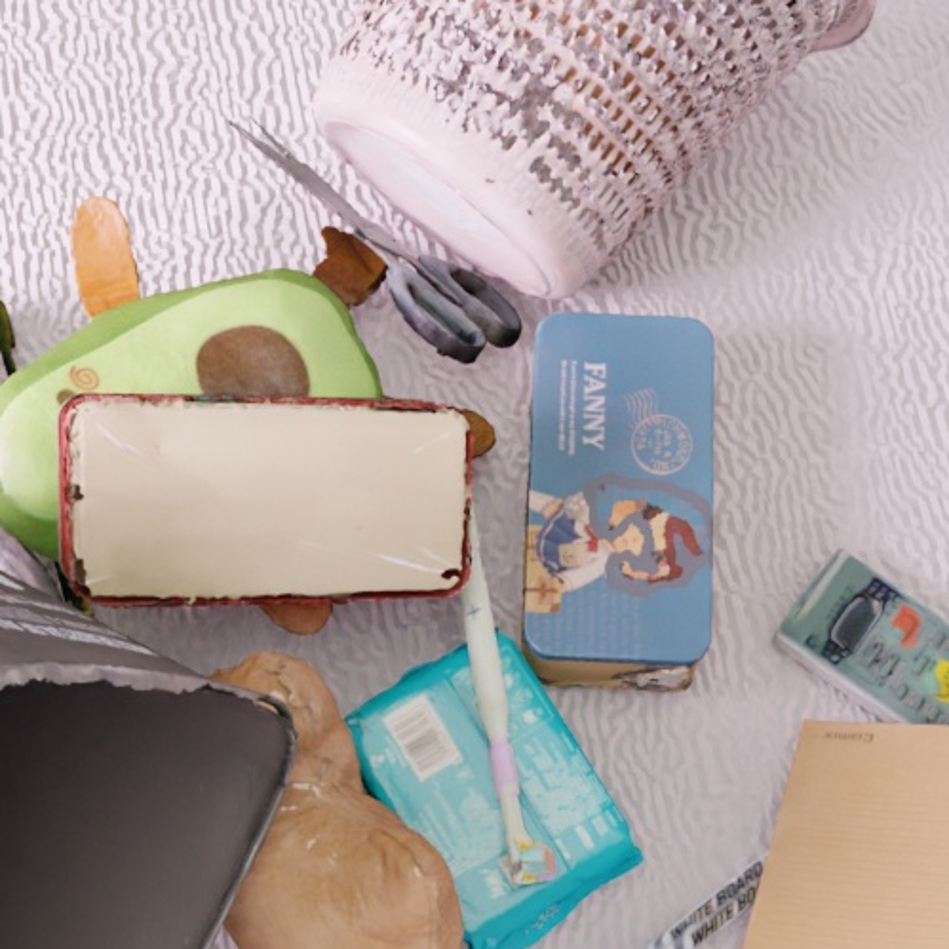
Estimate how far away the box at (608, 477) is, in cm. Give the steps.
Edge pixels: (629, 314), (615, 686)
Physical span across the view ≈ 17.4 cm
Span in pixels = sqrt((629 - 615)^2 + (686 - 314)^2) = 372 px
Focal length ≈ 1750 px
Distance = focal length * physical span / span in pixels = 1750 * 17.4 / 372 = 81.9 cm
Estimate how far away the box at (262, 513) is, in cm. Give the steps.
Edge pixels: (57, 500), (470, 500)
Physical span across the view ≈ 17.2 cm
Span in pixels = 470 - 57 = 413 px
Distance = focal length * physical span / span in pixels = 1750 * 17.2 / 413 = 72.9 cm
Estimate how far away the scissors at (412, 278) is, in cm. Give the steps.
Edge pixels: (229, 125), (518, 341)
Physical span across the view ≈ 17.6 cm
Span in pixels = sqrt((518 - 229)^2 + (341 - 125)^2) = 361 px
Distance = focal length * physical span / span in pixels = 1750 * 17.6 / 361 = 85.3 cm
